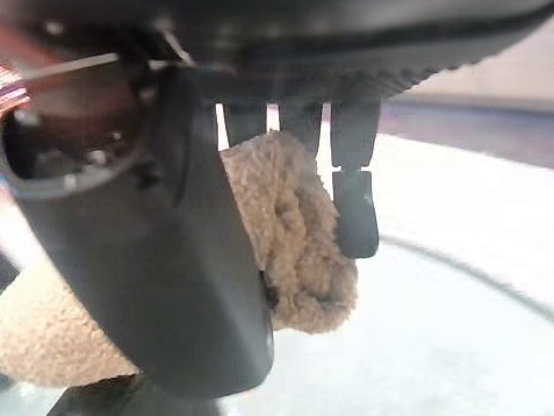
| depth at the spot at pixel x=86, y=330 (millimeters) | 111 |
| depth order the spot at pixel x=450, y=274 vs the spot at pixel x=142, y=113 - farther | spot at pixel x=450, y=274 |
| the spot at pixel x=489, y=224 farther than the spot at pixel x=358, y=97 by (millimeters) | 593 |
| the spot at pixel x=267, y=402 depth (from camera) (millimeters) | 549 |
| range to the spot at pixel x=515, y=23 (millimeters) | 54 |
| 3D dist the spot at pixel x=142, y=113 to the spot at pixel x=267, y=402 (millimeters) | 584 |
